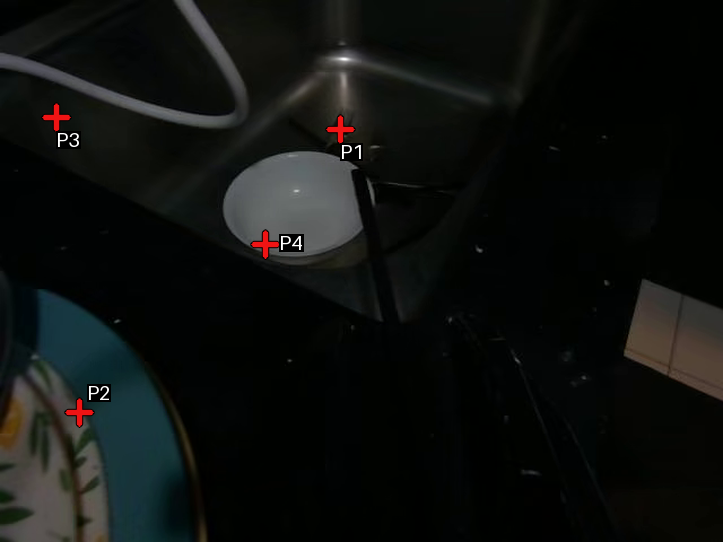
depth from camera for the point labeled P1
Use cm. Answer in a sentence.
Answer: Measured from the camera, the point labeled P1 is 51.3 centimeters away.
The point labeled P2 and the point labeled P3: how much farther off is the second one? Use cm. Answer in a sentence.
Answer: Measured from the camera, the point labeled P3 sits behind the point labeled P2 by 19.5 centimeters.
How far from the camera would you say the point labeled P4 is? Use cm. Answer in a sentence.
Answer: The point labeled P4 lies at roughly 40.6 centimeters from the camera.
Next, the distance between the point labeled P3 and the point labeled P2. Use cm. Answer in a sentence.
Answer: The segment joining the point labeled P3 and the point labeled P2 has a length of 29.0 centimeters.
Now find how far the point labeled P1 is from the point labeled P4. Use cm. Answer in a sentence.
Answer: The segment joining the point labeled P4 and the point labeled P1 has a length of 18.3 centimeters.
